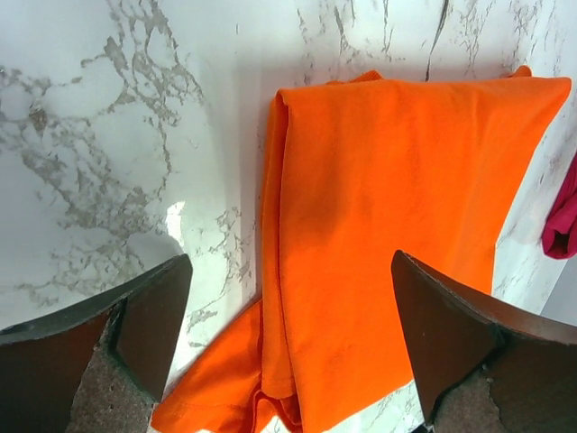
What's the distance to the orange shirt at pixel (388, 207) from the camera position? Approximately 0.171 meters.
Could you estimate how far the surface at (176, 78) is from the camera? Approximately 0.122 meters.
